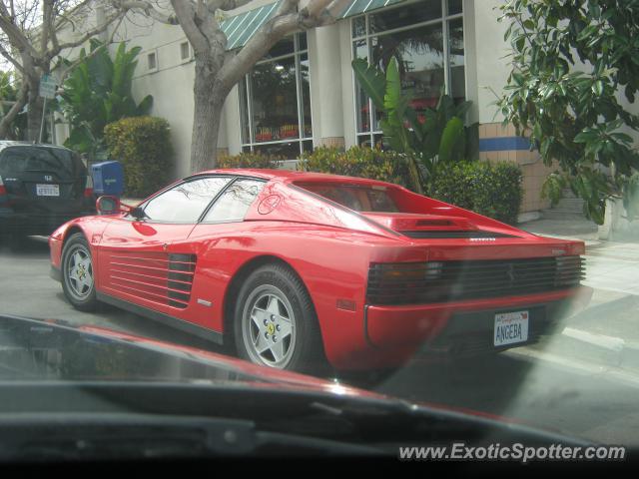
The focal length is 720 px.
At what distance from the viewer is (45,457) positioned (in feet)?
4.99

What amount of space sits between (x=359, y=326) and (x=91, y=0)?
1738 cm

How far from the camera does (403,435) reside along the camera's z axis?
6.23 ft

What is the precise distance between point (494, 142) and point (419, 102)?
2407mm

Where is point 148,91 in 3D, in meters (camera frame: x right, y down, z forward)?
(-5.05, -4.37, 21.09)

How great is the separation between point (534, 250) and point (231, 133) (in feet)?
49.6

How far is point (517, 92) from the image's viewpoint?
6.18m

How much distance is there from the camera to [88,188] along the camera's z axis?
36.6ft

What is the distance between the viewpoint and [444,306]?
13.3ft

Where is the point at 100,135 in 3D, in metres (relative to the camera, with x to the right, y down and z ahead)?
(-6.44, -3.07, 21.03)

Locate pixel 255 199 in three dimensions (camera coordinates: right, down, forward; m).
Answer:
(-0.46, -0.29, 5.12)

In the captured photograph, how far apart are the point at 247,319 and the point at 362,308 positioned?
1059 millimetres

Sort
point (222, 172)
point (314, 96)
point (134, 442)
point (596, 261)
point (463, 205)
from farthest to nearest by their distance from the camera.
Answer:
point (314, 96) > point (463, 205) > point (596, 261) > point (222, 172) > point (134, 442)

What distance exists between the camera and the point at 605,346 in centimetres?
551

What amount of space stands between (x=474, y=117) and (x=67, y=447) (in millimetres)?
11817

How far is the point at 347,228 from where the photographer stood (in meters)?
4.38

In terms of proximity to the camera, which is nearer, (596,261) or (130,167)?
(596,261)

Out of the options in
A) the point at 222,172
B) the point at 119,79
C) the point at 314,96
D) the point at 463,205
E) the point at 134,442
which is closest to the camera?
the point at 134,442

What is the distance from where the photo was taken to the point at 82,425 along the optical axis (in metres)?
1.58

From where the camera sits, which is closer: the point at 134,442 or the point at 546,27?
the point at 134,442

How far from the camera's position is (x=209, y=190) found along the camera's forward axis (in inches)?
223

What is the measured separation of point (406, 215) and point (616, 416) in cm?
184

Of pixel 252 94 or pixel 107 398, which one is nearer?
pixel 107 398
